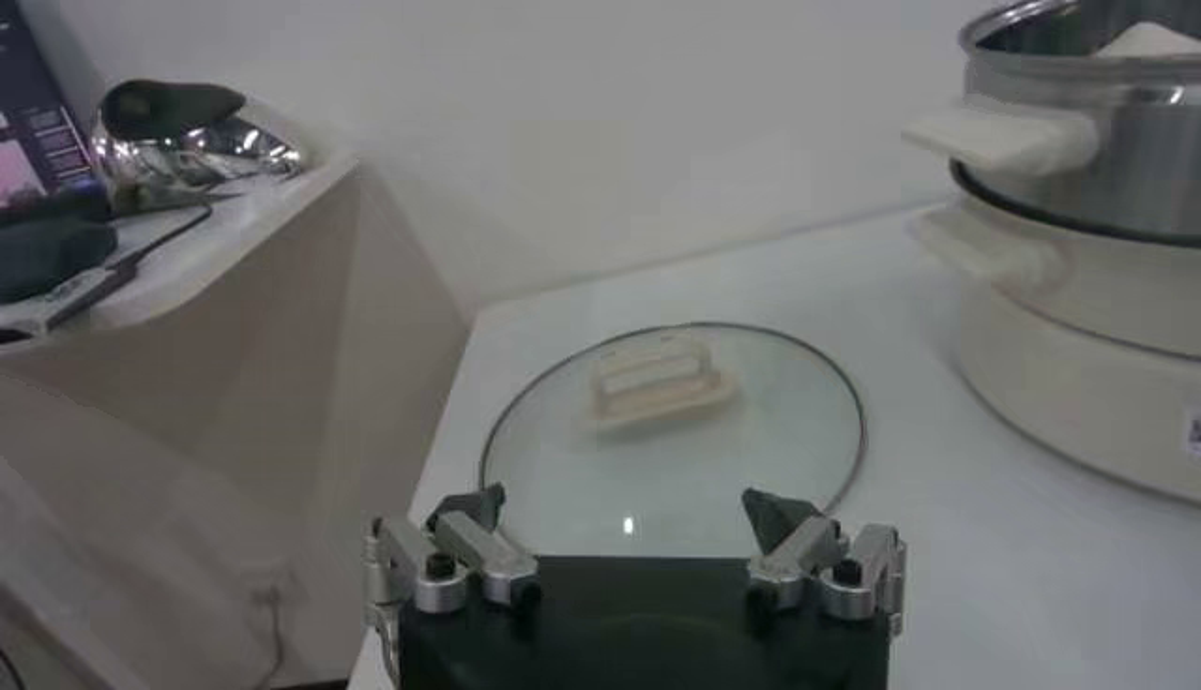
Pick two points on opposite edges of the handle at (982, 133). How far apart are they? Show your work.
Real size ≈ 8.1 cm
Edges: (916, 122), (1096, 152)
Size in pixels = √((1096 - 916)² + (152 - 122)²) = 182 px
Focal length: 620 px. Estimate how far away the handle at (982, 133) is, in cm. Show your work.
Distance = focal length × real size / size in pixels = 620 × 8.1 / 182 = 27.6 cm
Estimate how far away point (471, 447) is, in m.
0.502
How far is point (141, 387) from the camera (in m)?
0.805
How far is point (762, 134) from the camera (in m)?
0.642
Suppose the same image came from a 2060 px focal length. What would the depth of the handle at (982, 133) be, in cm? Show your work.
Distance = focal length × real size / size in pixels = 2060 × 8.1 / 182 = 91.7 cm
